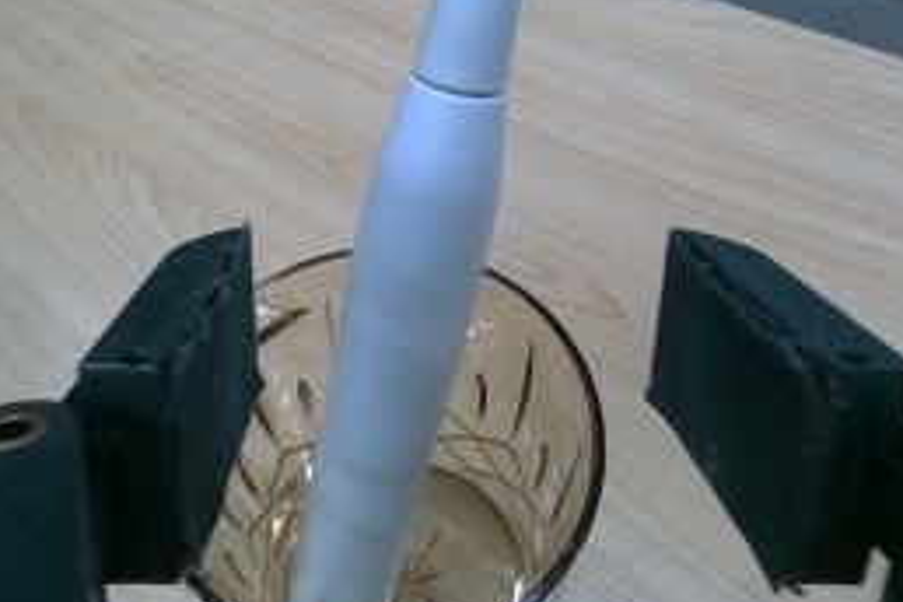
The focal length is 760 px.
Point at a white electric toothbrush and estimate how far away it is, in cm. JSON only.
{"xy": [428, 211], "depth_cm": 12.3}
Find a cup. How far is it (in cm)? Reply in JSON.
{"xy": [512, 498], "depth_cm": 20.2}
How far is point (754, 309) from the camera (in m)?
0.082
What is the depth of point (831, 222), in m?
0.274
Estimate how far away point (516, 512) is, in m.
0.204
